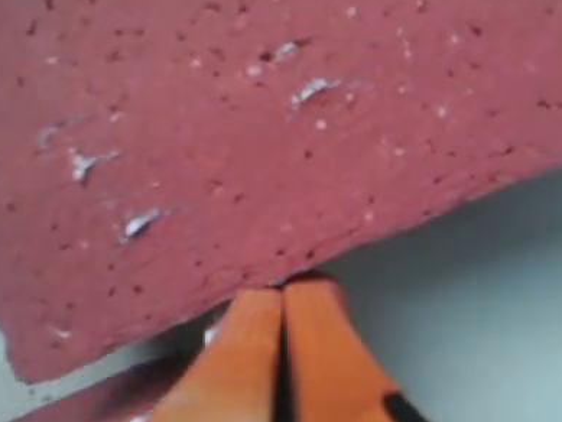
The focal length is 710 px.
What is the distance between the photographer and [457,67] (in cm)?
10.7

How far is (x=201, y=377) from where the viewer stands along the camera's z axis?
3.39 inches

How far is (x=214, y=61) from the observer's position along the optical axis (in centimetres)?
11.1

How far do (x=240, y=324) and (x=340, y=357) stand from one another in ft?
0.050

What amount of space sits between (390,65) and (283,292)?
0.126ft

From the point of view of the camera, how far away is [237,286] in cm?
11.7

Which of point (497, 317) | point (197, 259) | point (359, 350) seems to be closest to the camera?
point (359, 350)

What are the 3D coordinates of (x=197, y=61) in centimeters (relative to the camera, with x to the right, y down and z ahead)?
(-1.3, -2.4, 11.1)

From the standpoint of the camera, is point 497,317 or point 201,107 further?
point 497,317

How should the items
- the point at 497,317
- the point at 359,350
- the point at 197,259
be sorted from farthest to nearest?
1. the point at 497,317
2. the point at 197,259
3. the point at 359,350

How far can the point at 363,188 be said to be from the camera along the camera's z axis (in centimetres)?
11.2

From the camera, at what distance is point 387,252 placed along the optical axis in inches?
6.42

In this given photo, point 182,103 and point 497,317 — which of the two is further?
point 497,317

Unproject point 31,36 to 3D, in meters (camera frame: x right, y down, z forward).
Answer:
(-0.040, -0.028, 0.113)

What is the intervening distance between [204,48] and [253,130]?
0.015m

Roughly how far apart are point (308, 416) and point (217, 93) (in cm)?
5.3

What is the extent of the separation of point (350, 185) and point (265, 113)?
0.018 m

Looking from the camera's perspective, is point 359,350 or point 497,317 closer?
point 359,350

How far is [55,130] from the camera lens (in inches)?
4.54

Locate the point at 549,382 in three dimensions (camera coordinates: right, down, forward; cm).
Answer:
(6.0, 3.8, 16.3)

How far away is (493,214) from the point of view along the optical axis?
6.24 inches

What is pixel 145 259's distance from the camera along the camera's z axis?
11.8 centimetres

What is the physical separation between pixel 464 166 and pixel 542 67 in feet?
0.062
